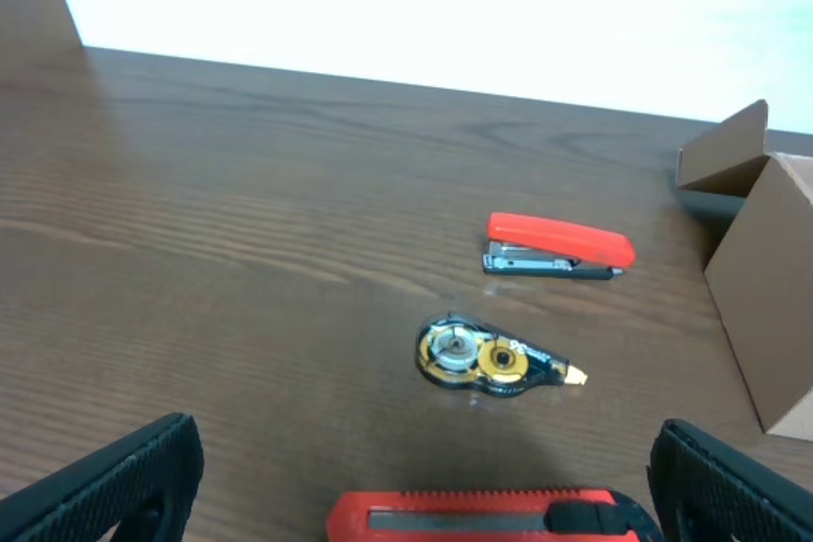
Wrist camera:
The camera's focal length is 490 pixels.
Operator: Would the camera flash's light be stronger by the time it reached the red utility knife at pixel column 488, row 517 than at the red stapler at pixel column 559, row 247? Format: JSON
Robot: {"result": "yes"}
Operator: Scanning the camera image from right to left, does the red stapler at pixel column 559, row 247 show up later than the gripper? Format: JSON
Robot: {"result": "no"}
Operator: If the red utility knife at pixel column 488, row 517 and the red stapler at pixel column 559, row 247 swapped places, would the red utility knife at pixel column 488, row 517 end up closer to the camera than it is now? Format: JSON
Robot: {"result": "no"}
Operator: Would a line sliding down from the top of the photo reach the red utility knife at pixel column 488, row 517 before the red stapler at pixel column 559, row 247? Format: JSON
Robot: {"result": "no"}
